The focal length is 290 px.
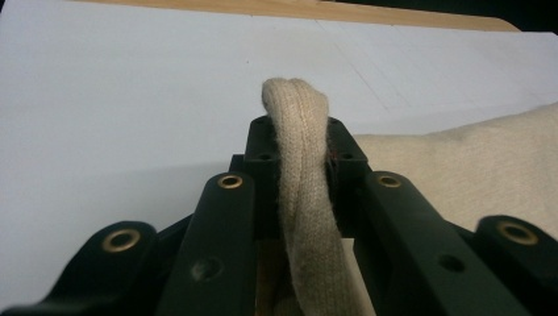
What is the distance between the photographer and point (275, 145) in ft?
0.309

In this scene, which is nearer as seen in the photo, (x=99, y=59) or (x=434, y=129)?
(x=99, y=59)

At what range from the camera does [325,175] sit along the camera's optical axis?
0.090 meters

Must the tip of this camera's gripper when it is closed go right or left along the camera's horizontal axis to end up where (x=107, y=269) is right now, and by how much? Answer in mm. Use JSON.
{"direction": "left", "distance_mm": 37}

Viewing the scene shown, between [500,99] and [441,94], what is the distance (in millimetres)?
84

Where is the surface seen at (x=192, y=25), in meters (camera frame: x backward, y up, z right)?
(-0.262, 0.122, -0.080)

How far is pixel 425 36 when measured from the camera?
387 millimetres

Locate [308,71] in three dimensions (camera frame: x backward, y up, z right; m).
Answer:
(-0.261, 0.079, 0.027)

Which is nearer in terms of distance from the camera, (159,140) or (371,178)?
(371,178)

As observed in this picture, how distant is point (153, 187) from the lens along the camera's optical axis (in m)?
0.153

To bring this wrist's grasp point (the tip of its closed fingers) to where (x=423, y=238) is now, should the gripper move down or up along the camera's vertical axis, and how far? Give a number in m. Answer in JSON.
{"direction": "down", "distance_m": 0.021}

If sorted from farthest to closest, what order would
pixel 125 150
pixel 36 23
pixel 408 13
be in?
1. pixel 408 13
2. pixel 36 23
3. pixel 125 150

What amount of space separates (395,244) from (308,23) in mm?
318

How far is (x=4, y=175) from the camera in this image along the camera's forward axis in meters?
0.139

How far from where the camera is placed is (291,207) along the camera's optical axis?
3.37 inches

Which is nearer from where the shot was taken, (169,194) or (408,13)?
(169,194)

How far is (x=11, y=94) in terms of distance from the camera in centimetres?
17.0

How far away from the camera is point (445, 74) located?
329mm

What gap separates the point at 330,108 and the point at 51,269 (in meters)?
0.200

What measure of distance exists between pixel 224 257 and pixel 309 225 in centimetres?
3.4

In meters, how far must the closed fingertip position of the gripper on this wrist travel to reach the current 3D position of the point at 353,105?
0.155

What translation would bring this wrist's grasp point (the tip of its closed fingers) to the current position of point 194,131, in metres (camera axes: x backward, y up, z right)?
(-0.076, 0.013, -0.060)

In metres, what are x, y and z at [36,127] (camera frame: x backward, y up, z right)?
(-0.159, 0.018, -0.137)

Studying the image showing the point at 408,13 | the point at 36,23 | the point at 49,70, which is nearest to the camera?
the point at 49,70

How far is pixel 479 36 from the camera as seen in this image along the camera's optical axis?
1.456ft

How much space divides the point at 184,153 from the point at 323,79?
0.147m

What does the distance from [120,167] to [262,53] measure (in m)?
0.163
